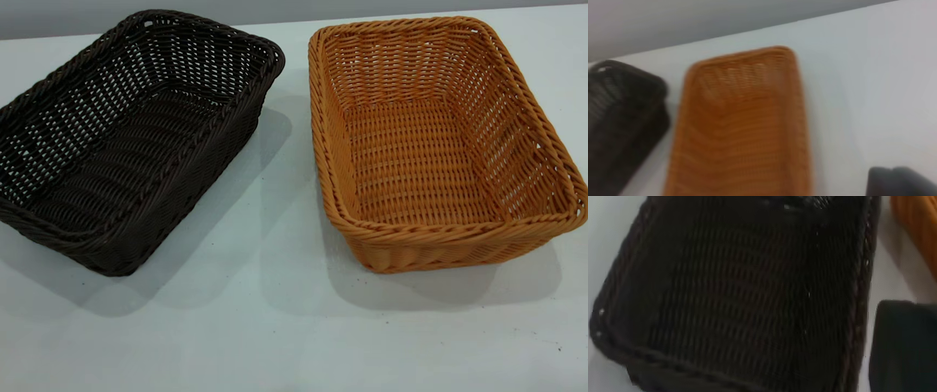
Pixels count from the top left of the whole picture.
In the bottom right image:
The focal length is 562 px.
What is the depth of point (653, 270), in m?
0.513
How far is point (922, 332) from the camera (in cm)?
10.9
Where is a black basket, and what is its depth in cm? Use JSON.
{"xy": [742, 264], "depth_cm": 57.9}
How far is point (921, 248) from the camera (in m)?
0.612
